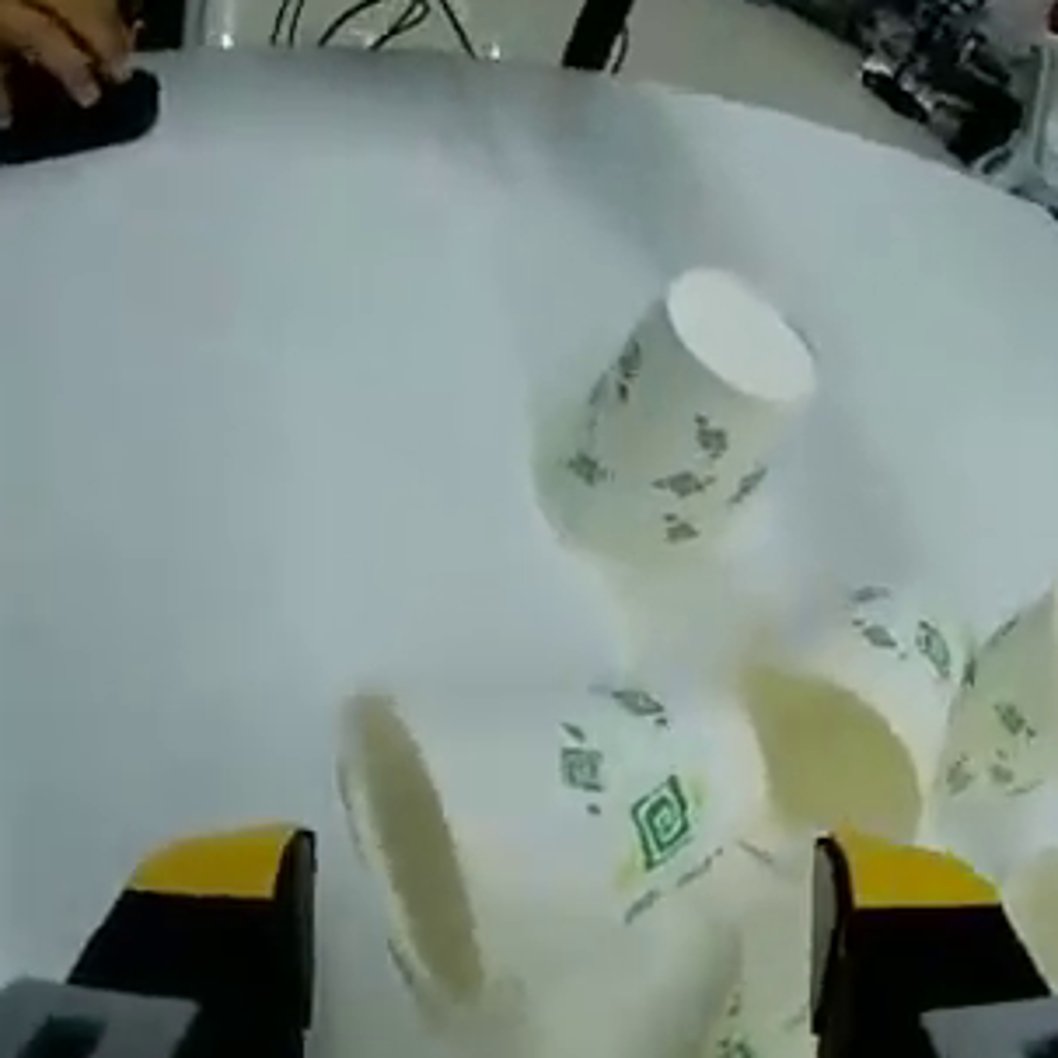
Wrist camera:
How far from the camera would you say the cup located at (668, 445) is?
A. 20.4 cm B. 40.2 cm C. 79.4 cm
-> A
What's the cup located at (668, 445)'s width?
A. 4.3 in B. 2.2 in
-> B
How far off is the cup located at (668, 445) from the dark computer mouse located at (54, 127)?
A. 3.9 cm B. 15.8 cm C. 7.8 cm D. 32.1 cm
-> D
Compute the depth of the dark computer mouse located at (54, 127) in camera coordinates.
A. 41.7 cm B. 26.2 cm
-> B
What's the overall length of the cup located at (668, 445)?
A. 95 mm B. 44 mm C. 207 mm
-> A
